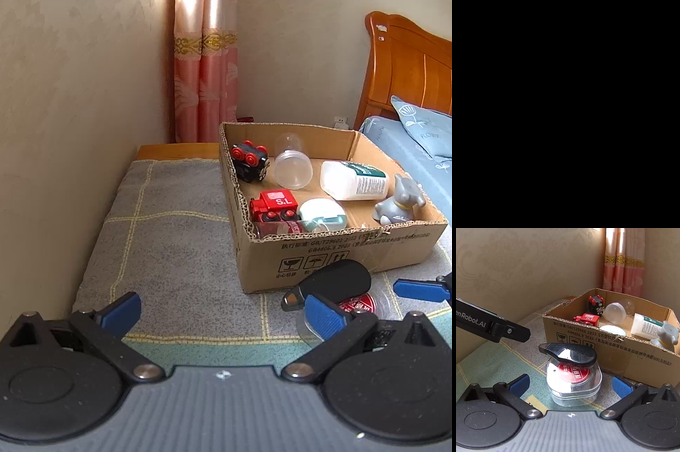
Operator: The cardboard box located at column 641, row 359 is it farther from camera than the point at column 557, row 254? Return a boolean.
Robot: False
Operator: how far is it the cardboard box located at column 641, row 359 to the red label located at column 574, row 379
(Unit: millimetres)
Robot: 99 mm
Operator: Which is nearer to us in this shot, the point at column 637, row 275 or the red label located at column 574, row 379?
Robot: The red label located at column 574, row 379
